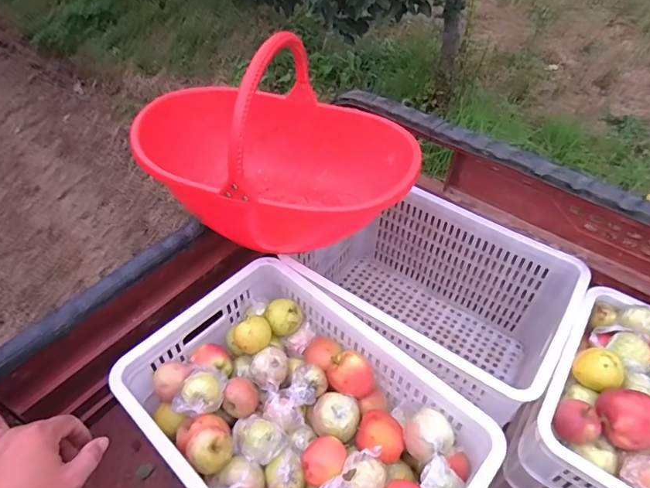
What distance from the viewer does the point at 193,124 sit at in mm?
862

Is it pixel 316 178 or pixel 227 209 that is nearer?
pixel 227 209

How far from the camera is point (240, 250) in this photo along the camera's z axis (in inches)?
41.06

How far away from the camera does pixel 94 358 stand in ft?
2.84

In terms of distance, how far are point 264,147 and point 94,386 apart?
609 mm

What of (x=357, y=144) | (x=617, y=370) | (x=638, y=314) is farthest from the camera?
(x=357, y=144)

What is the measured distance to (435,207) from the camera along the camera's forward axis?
1.00m

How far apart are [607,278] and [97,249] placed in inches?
73.98

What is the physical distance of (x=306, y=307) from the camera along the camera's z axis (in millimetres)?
847

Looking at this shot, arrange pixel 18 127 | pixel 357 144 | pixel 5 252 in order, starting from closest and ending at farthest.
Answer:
1. pixel 357 144
2. pixel 5 252
3. pixel 18 127

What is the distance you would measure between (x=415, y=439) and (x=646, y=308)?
45.5 centimetres

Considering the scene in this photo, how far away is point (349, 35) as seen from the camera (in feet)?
5.75

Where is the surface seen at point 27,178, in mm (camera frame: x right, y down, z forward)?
(-1479, -327, 2198)

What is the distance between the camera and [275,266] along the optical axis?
33.23 inches

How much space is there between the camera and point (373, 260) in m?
1.20

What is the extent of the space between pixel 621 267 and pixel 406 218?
0.45m

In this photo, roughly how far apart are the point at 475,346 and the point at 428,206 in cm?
35.6

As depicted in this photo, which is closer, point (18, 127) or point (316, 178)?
point (316, 178)

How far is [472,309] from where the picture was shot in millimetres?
1118

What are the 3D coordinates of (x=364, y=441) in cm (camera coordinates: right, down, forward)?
(6.2, 30.8, 69.7)

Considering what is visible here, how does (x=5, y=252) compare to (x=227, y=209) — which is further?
(x=5, y=252)

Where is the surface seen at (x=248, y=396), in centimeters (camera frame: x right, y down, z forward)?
(-13.1, 26.2, 76.9)

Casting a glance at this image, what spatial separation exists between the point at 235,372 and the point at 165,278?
0.819ft
